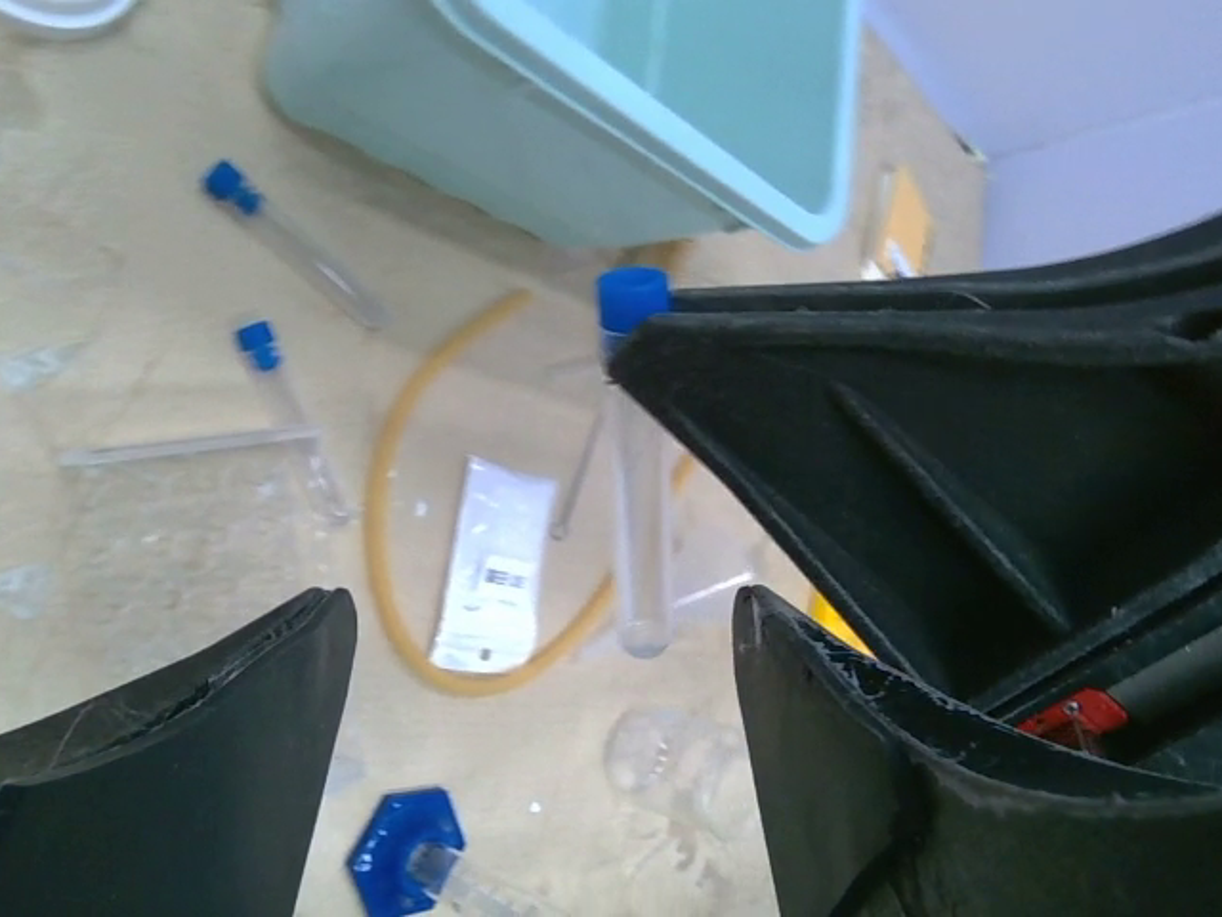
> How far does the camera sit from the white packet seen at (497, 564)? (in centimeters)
38.8cm
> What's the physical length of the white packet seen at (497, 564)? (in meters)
0.096m
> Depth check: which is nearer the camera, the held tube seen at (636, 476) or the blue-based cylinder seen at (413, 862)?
the held tube
